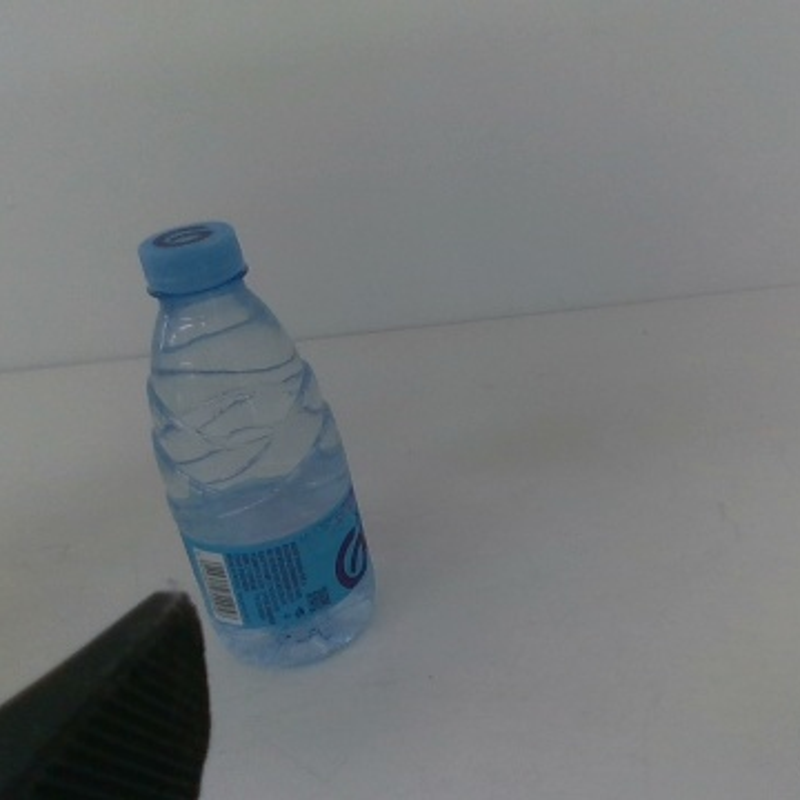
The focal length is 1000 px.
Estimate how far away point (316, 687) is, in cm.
37.3
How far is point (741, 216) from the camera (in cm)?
60.4
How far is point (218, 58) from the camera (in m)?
0.575
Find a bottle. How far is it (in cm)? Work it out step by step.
Pixel: (247, 445)
Opposite edges: (185, 228), (308, 660)
Size in pixels = sqrt((308 - 185)^2 + (660 - 228)^2) = 449 px
Physical size: about 16.5 cm
Depth = focal length * physical size / size in pixels = 1000 * 16.5 / 449 = 36.7 cm
